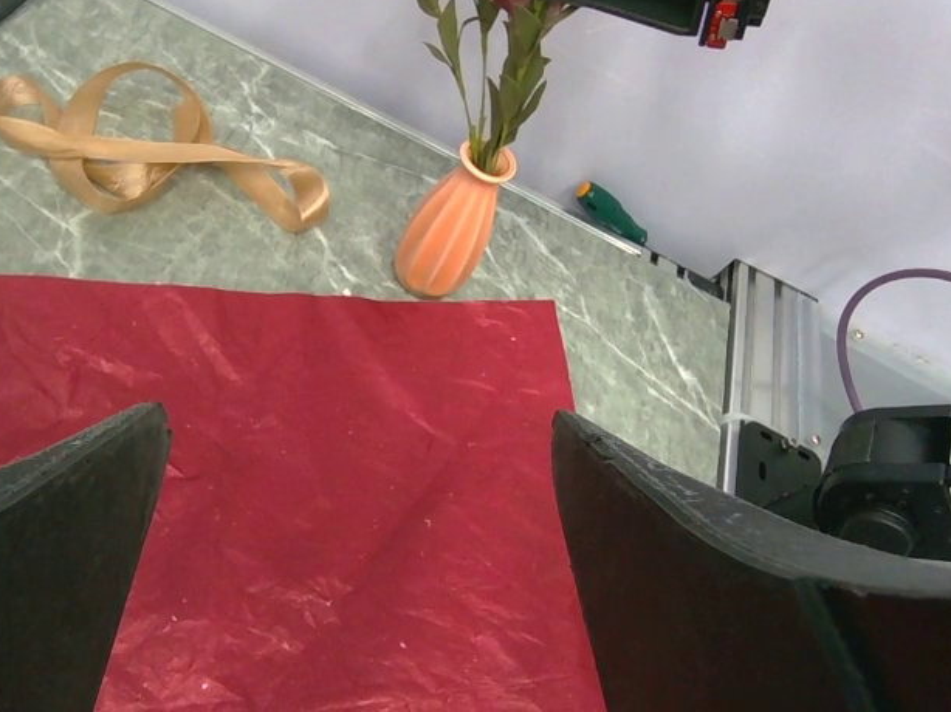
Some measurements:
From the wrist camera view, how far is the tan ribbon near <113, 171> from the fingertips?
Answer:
15.8 inches
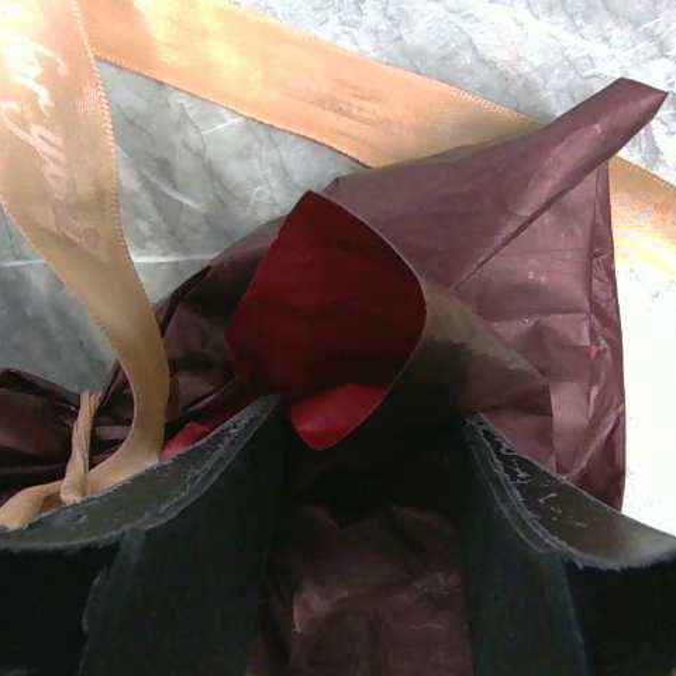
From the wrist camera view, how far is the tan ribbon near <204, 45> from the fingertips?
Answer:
4.1 inches
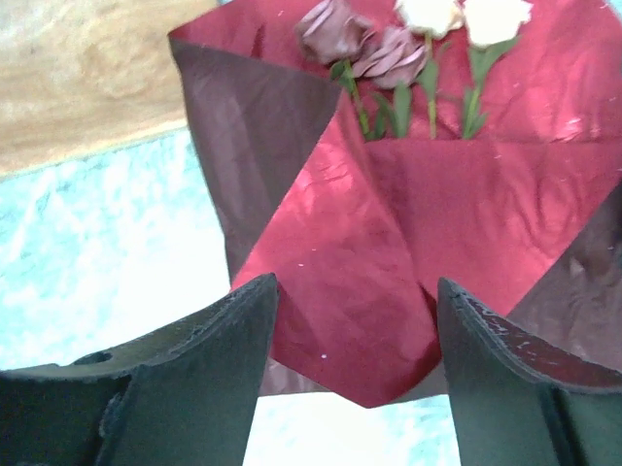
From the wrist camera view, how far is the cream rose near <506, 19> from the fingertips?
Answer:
8.9 inches
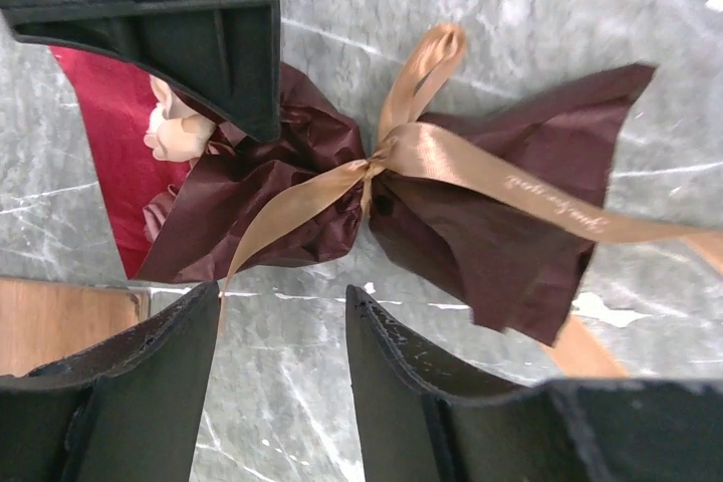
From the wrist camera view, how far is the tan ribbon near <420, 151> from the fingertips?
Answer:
4.0 inches
